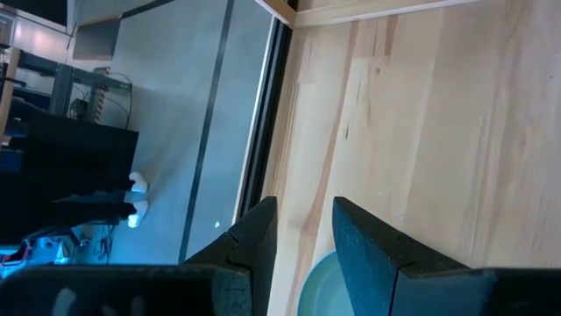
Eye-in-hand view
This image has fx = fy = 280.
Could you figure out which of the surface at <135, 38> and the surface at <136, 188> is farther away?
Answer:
the surface at <135, 38>
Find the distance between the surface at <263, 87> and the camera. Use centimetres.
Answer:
39 centimetres
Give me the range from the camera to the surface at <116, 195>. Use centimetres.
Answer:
233 centimetres
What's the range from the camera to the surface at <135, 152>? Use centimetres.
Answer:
242 centimetres
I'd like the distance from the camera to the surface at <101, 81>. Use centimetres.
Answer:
254 centimetres
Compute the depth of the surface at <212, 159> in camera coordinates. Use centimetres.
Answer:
177 centimetres
